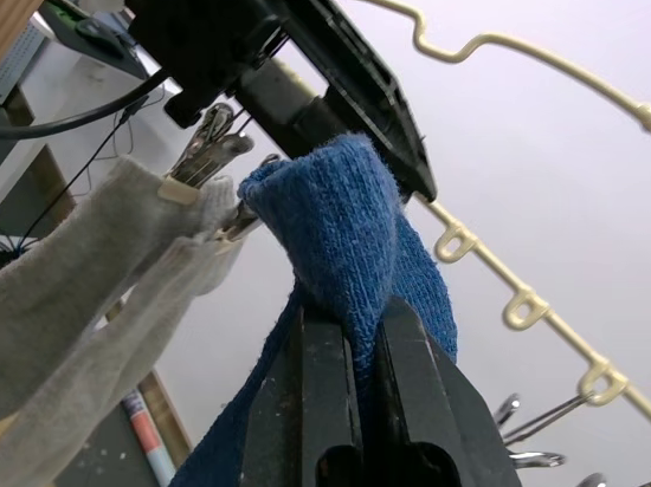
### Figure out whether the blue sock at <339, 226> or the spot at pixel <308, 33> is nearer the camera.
The blue sock at <339, 226> sits closer.

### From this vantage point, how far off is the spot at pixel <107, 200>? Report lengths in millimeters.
185 mm.

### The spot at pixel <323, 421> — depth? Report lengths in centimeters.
6.0 cm.

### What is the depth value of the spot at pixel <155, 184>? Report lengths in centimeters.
18.0 cm, roughly.

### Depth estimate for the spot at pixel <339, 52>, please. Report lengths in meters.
About 0.141 m.

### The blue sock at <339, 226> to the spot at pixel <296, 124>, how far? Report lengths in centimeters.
roughly 8.9 cm

